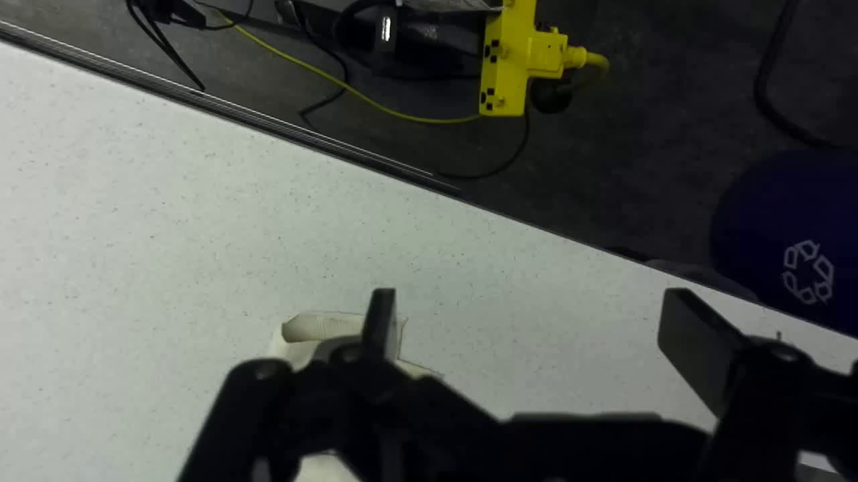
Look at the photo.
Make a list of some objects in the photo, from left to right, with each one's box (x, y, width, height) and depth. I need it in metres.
1. yellow power strip: [479, 0, 129, 116]; 0.430 m
2. yellow cable: [585, 52, 25, 25]; 0.482 m
3. blue recycling bin: [711, 150, 147, 186]; 1.120 m
4. black cable: [754, 0, 88, 148]; 1.366 m

